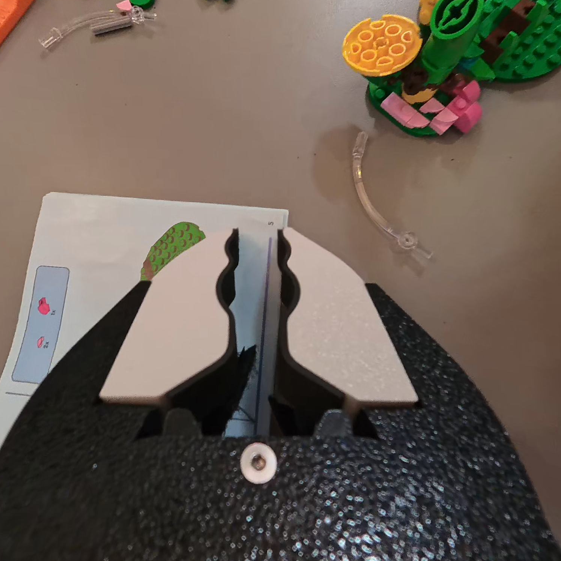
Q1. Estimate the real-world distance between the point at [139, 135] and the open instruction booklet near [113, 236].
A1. 6 centimeters.

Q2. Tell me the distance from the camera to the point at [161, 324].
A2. 8 centimeters.

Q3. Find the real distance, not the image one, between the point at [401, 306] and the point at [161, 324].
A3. 11 centimeters.

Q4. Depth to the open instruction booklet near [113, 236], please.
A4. 15 centimeters.

